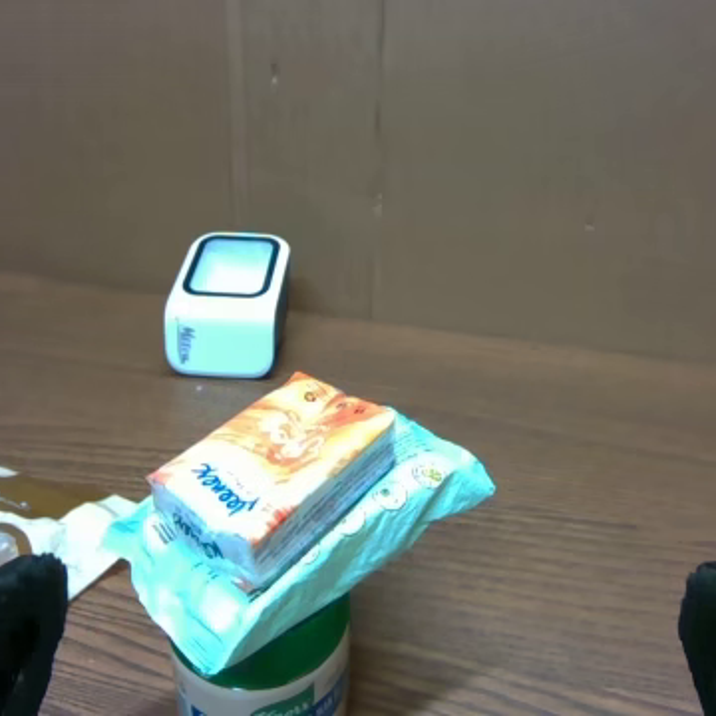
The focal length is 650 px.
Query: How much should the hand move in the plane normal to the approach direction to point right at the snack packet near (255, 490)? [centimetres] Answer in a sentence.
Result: The in-plane displacement from the gripper axis to the snack packet near (255, 490) amounts to 3.9 cm left and 5.3 cm down.
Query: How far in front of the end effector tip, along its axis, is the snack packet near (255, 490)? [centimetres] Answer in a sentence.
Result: The approach-axis offset between the TCP and the snack packet near (255, 490) is 9.6 cm.
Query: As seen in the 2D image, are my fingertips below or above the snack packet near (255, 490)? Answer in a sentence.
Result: In the 2D image, the fingertips are below the snack packet near (255, 490).
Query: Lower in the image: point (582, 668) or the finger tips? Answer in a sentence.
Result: Point (582, 668) is lower in the image.
